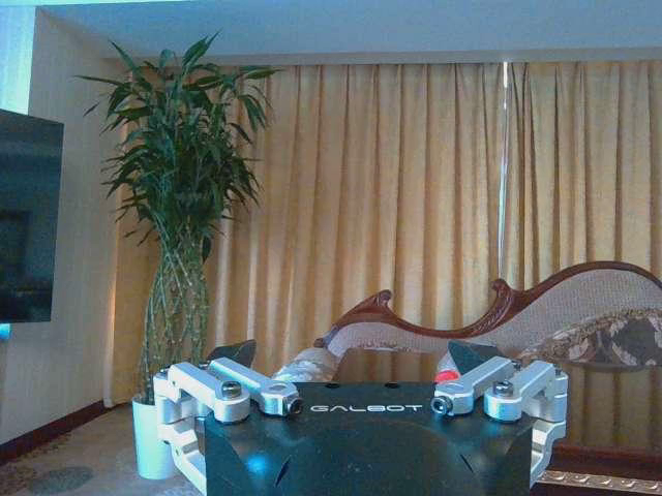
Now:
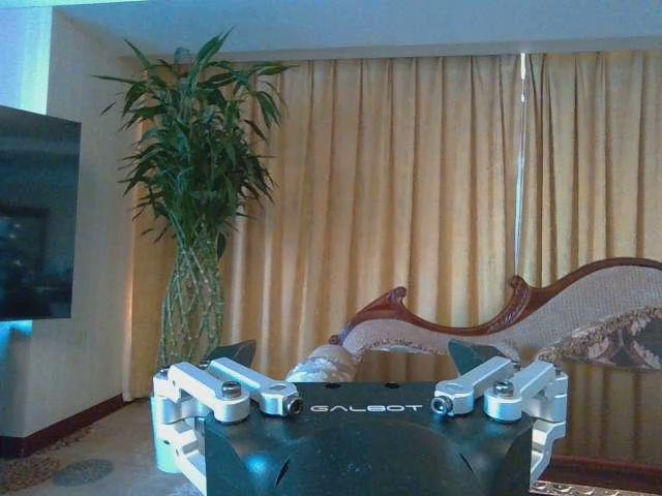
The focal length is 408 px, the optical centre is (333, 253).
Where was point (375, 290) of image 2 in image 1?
[361, 294]
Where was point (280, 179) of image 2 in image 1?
[266, 182]
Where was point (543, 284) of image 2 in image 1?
[525, 288]
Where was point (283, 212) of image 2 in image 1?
[269, 215]
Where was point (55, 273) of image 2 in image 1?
[35, 276]
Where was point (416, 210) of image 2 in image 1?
[401, 214]
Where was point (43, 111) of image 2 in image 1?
[25, 111]
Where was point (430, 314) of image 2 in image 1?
[415, 317]
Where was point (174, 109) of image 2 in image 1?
[159, 111]
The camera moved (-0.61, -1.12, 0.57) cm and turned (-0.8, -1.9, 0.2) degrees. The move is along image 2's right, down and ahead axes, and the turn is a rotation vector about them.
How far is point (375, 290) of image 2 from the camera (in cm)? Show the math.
Match in image 1: (361, 294)
Lens distortion: small
With the camera's turn undone = (361, 294) rotated by (0.8, 1.9, -0.2) degrees = (375, 288)
Disparity in y = 288 − 290 = -2 px, too small to triangulate
Depth ≈ 250.9 cm
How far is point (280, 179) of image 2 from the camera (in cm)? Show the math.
Match in image 1: (266, 182)
Lens distortion: small
With the camera's turn undone = (266, 182) rotated by (0.8, 1.9, -0.2) degrees = (279, 177)
Disparity in y = 177 − 179 = -2 px, too small to triangulate
Depth ≈ 261.9 cm
